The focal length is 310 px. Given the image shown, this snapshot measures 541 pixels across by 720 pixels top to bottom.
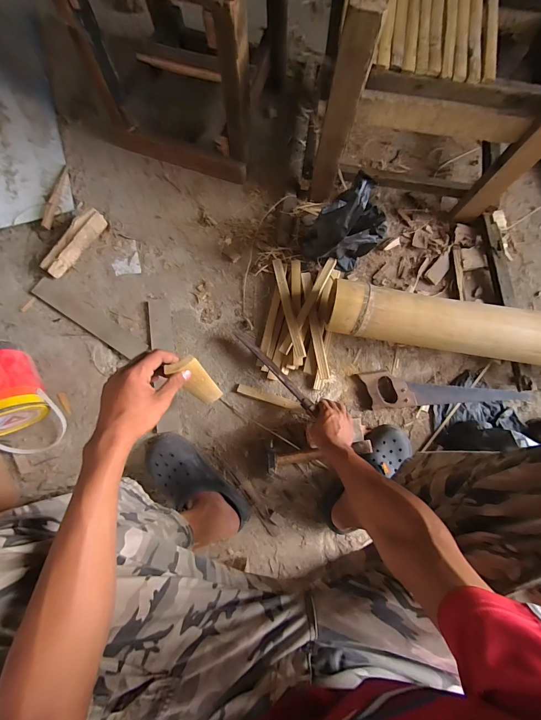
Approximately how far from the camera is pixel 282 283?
782mm

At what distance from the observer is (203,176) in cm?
88.3

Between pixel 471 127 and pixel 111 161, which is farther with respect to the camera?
pixel 111 161

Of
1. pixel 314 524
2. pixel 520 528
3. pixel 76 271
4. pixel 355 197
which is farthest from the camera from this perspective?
pixel 76 271

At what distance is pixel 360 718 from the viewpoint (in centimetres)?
25.3

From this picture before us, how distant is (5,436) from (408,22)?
1176 millimetres

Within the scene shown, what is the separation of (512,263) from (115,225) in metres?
1.065

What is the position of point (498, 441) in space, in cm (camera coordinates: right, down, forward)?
(50.0, 17.8, 68.6)

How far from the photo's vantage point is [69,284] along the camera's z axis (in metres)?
0.801

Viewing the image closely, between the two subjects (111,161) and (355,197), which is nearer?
(355,197)

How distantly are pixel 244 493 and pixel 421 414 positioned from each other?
18.89 inches

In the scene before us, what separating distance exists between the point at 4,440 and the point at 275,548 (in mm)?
669

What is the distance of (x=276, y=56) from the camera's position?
0.852m

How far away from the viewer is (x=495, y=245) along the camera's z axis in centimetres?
79.8

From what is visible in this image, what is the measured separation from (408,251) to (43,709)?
98.9 cm

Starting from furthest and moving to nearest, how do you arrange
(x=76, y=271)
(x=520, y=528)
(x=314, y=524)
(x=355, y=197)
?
1. (x=76, y=271)
2. (x=314, y=524)
3. (x=355, y=197)
4. (x=520, y=528)

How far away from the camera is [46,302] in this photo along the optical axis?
786 mm

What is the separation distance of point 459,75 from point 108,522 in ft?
2.879

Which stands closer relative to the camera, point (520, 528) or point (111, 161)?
point (520, 528)

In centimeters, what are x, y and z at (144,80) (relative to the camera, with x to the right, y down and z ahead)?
(-34.6, -76.8, 85.8)

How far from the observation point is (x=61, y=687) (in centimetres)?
26.2

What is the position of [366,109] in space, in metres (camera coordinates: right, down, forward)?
(0.189, -0.494, 0.617)

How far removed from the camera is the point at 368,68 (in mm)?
526
